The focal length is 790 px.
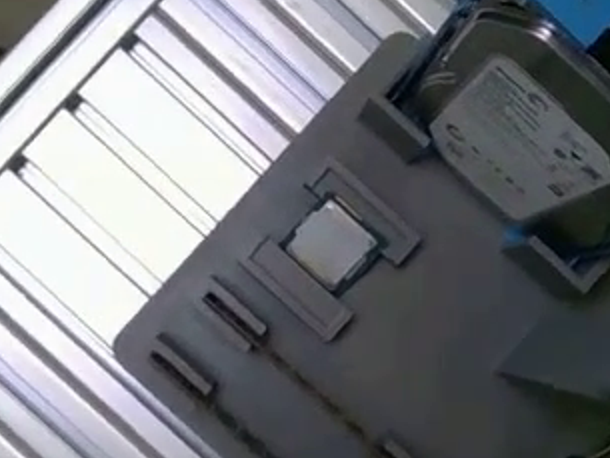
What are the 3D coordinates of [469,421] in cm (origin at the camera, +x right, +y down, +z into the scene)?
(7.7, 9.1, 36.9)

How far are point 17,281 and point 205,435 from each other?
0.12m

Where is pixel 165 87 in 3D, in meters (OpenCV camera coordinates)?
(-0.067, -0.067, 0.383)

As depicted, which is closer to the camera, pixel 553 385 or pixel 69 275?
pixel 553 385

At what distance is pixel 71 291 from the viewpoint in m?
0.37

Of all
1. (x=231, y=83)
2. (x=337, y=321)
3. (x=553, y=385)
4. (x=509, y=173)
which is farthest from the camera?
(x=231, y=83)

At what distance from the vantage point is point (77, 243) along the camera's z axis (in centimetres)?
37.3

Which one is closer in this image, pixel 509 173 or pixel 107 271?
pixel 509 173

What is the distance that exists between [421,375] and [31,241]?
0.20 metres

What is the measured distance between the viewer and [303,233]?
366 mm

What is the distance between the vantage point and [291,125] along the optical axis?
1.258 ft

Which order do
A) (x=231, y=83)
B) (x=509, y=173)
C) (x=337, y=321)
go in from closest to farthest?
1. (x=509, y=173)
2. (x=337, y=321)
3. (x=231, y=83)

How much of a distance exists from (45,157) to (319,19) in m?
0.15

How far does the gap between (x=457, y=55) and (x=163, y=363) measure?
0.18 m

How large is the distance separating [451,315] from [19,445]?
0.21 meters

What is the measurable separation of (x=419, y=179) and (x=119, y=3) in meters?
0.17

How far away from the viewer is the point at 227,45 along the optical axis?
1.266ft

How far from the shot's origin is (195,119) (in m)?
0.38

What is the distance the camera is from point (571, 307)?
0.38 meters

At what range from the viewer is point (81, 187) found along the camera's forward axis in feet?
1.23

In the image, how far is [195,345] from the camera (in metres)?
0.36

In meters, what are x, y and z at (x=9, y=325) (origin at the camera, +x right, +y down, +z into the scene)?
(-0.141, 0.046, 0.368)
